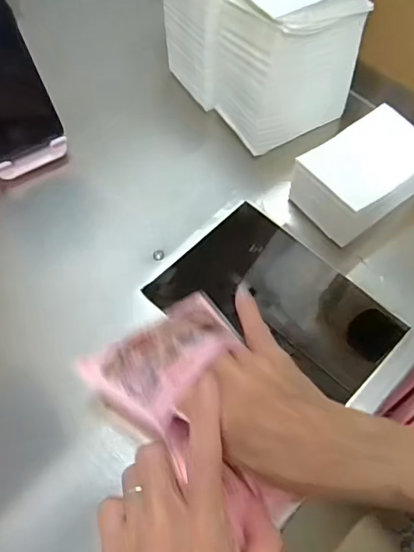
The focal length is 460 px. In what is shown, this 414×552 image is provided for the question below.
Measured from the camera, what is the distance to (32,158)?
1.395 ft

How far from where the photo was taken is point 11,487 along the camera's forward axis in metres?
0.768

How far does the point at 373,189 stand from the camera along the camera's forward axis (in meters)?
0.360

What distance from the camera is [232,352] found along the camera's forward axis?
296 mm

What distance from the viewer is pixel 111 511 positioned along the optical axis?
26.1 cm

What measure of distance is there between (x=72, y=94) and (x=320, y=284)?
0.322 meters

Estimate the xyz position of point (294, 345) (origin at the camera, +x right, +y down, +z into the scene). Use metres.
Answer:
(0.101, 0.083, 0.517)

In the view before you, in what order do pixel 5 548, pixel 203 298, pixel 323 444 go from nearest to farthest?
pixel 323 444
pixel 203 298
pixel 5 548

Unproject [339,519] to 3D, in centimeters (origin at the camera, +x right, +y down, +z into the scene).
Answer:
(13.9, 25.6, 45.2)

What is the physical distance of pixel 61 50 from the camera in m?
0.516

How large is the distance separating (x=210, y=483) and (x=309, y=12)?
337 mm

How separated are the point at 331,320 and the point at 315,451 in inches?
10.16

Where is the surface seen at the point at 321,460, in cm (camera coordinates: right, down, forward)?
(6.7, 10.8, 25.6)

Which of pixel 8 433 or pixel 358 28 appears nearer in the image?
pixel 358 28

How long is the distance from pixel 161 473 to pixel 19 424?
63.8 cm

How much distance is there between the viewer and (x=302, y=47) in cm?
37.7

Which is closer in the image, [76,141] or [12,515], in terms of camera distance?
[76,141]

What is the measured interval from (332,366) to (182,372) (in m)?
0.272

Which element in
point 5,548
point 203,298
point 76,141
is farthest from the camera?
point 5,548

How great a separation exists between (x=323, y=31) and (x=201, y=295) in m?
0.228

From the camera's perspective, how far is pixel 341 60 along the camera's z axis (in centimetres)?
41.2

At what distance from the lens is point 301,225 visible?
1.330 feet

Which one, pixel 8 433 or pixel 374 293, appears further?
pixel 8 433
